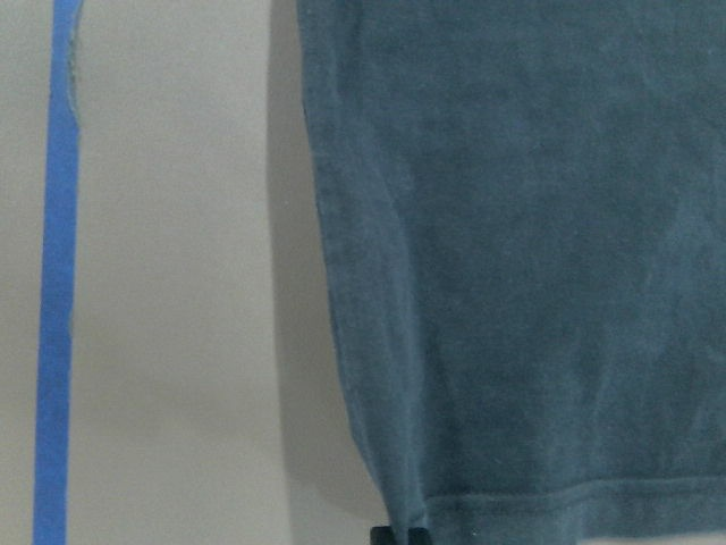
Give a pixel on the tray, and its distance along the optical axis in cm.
Can't see any tray.

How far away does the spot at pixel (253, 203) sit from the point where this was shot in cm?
17.9

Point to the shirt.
(523, 284)

